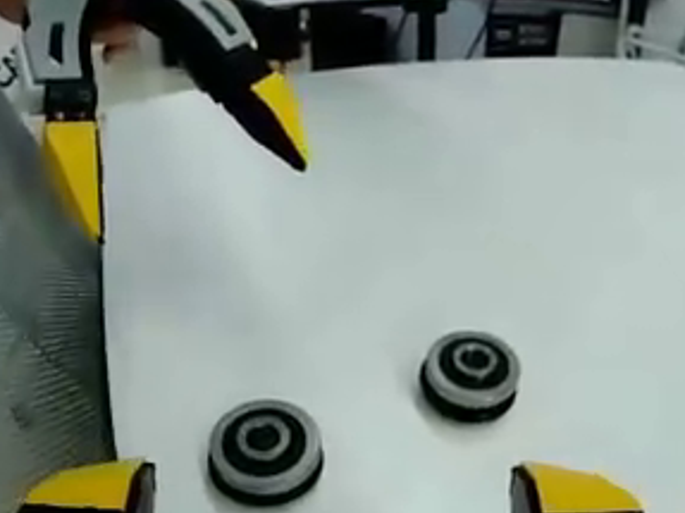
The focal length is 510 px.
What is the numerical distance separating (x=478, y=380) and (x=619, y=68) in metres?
0.870

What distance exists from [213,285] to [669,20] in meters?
2.382

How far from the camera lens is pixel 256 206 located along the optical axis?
0.352 metres

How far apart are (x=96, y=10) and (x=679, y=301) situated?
1.240 ft

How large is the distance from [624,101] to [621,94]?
0.044 meters

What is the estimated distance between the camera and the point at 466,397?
7.70 inches

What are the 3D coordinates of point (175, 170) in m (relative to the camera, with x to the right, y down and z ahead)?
(-0.141, -0.071, 0.403)

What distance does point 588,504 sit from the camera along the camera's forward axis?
82mm

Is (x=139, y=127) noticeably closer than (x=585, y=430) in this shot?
No

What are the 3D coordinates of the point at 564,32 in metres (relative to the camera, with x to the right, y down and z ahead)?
(1.013, -0.994, 1.948)

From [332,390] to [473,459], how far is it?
7.0 centimetres

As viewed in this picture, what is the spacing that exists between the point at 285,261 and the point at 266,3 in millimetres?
486

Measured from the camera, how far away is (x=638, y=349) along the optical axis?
23.5cm

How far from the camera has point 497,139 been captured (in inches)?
18.31

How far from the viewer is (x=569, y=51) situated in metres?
2.006

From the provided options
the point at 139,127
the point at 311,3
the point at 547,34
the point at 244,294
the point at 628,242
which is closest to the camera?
the point at 244,294

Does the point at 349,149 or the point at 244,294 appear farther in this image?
the point at 349,149

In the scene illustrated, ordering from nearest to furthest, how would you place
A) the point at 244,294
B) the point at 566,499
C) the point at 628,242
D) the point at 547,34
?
the point at 566,499, the point at 244,294, the point at 628,242, the point at 547,34

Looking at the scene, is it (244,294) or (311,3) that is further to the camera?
(311,3)

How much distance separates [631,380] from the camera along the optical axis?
0.715 feet

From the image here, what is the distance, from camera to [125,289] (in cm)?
27.4

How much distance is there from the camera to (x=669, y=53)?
1.731m

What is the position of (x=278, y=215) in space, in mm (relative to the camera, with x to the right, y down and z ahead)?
(-44, -28, 343)
